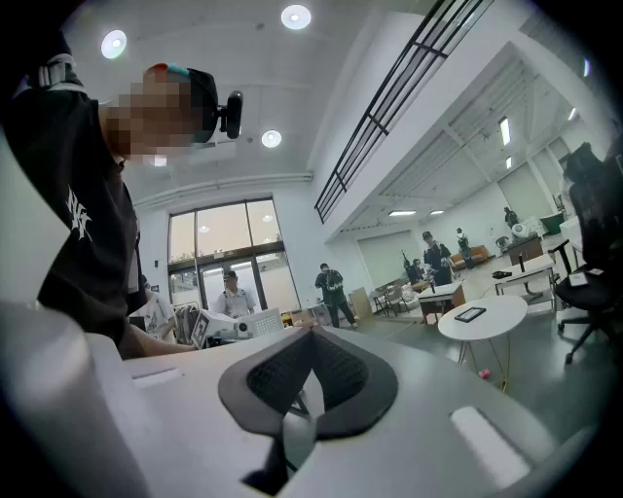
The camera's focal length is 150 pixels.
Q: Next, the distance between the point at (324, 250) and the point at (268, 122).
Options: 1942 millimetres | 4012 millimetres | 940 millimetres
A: 4012 millimetres
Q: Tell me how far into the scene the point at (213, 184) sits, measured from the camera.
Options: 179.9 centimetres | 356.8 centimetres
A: 356.8 centimetres
